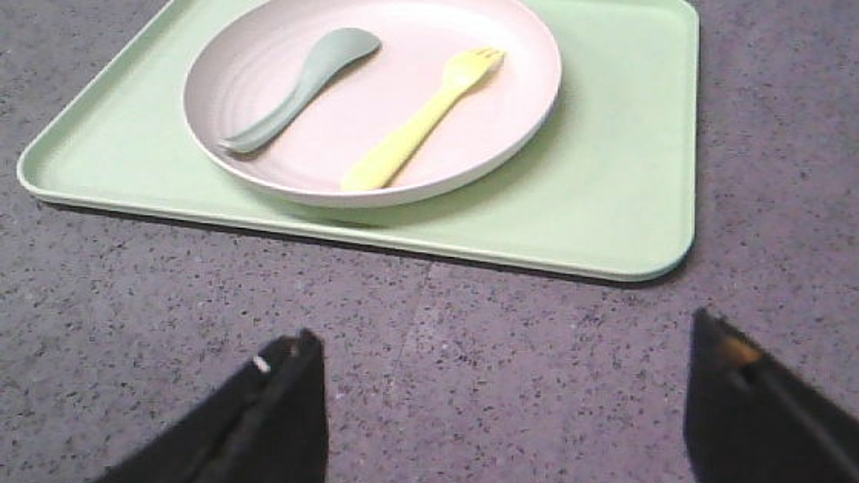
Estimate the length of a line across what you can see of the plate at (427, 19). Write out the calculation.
Physical size ≈ 22.0 cm
Edge pixels: (183, 89), (558, 89)
Apparent size = 558 - 183 = 375 px
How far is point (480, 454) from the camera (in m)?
0.31
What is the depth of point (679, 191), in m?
0.41
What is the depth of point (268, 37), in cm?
50.8
